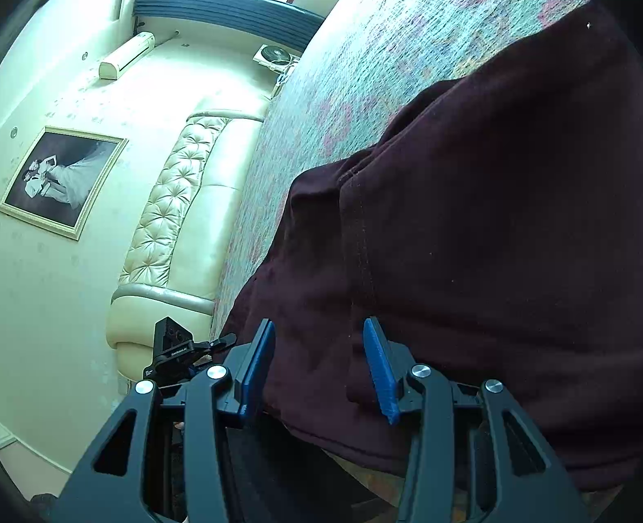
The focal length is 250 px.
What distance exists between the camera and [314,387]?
0.15m

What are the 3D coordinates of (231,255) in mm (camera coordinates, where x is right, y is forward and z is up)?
(-349, 924, 23)

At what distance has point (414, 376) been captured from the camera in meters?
0.07

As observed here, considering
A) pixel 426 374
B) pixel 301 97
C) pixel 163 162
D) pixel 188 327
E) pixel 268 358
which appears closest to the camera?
pixel 426 374

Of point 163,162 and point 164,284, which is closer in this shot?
point 164,284

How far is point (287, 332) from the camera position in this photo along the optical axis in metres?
0.20

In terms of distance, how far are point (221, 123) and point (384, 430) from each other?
1.73 metres

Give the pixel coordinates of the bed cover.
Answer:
(320,79)

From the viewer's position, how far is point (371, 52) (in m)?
0.23

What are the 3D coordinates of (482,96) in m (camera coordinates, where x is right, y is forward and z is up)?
(0.064, 0.067, 0.065)

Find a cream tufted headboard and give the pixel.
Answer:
(177, 193)

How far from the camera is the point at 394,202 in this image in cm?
11.2

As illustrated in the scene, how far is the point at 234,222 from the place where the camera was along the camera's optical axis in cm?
114.0

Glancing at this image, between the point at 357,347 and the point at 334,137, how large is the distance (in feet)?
0.73

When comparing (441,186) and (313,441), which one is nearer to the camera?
(441,186)

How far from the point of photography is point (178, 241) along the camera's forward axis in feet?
3.38

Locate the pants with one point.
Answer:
(483, 222)

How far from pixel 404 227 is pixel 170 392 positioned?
0.12 metres

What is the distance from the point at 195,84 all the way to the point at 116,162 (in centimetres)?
102.2

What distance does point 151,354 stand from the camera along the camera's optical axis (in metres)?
0.85
